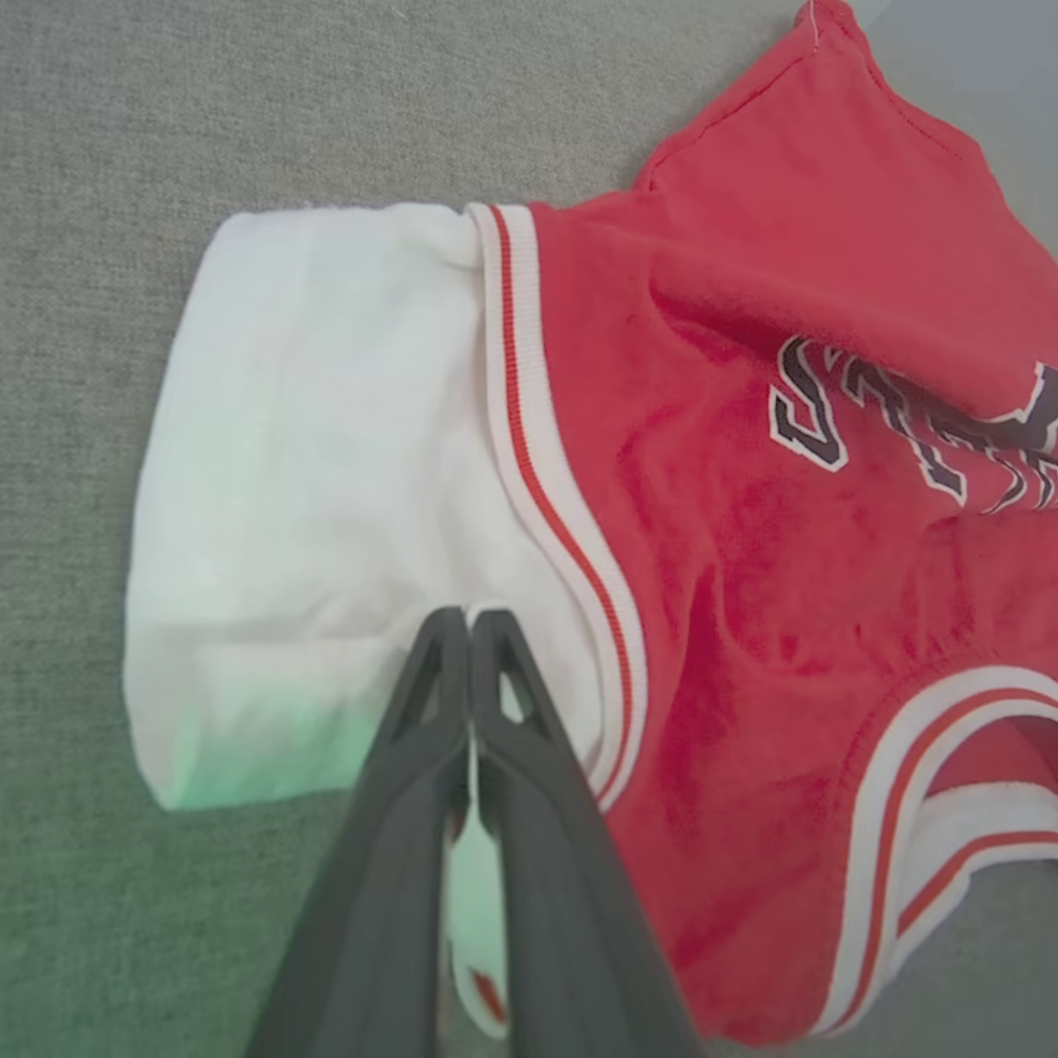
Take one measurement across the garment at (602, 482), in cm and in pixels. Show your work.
Real size ≈ 18.4 cm
Edges: (448, 210), (885, 981)
Size in pixels = √((885 - 448)² + (981 - 210)²) = 886 px
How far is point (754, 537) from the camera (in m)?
0.17
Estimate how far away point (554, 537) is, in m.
0.14
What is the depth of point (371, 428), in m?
0.13
